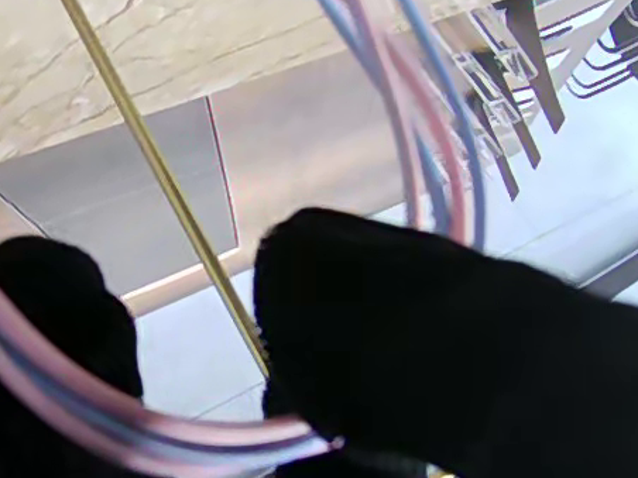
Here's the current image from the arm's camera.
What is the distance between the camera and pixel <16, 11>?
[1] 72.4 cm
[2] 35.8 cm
2
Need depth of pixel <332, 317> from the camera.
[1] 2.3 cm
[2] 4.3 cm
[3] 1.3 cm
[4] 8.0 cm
4
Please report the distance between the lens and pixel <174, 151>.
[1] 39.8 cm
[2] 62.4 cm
2
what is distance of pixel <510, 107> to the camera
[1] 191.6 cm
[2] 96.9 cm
2
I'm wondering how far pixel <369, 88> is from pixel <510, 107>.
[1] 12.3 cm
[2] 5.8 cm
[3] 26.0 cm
3
